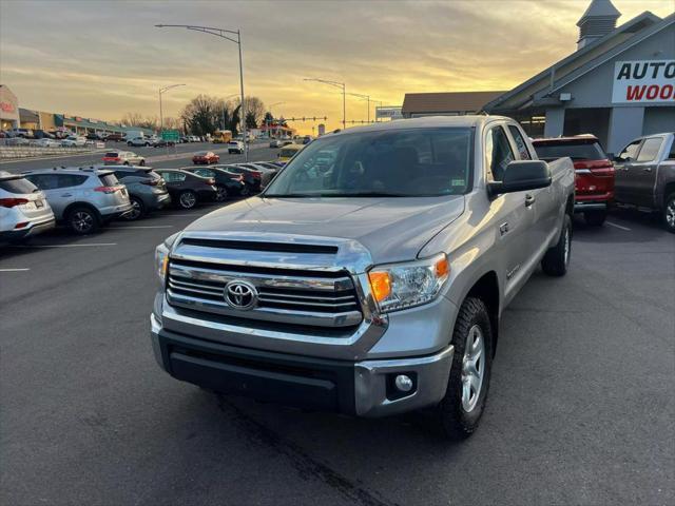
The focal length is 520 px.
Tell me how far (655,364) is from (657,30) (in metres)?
18.4

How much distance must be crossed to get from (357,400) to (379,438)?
88cm

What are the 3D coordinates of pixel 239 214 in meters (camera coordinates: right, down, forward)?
(-0.62, -0.25, 3.34)

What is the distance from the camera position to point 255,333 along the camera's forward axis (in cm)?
271

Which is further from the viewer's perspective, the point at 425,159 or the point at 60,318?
the point at 60,318

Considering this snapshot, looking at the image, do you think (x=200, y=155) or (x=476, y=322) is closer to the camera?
(x=476, y=322)

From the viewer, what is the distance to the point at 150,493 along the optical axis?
2.80m

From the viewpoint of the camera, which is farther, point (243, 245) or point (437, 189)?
point (437, 189)

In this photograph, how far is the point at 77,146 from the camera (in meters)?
70.6

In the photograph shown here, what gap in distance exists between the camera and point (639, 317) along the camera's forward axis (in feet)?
17.6

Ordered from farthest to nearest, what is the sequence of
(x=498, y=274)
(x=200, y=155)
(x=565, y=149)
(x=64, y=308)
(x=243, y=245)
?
(x=200, y=155) > (x=565, y=149) > (x=64, y=308) > (x=498, y=274) > (x=243, y=245)

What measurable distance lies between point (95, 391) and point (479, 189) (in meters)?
3.26

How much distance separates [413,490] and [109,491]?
1.64m

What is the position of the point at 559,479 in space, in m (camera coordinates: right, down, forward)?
(1.19, 1.21, 2.80)

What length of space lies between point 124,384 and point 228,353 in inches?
71.6

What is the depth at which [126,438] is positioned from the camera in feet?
11.0

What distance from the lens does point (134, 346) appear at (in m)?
4.98

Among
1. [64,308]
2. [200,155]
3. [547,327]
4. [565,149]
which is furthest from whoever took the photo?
[200,155]

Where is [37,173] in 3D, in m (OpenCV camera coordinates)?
(-7.65, -2.03, 13.31)

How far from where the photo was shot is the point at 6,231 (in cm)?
1012

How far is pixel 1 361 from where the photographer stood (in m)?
4.75

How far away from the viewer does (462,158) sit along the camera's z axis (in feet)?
12.5

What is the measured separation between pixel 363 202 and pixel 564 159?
4897mm
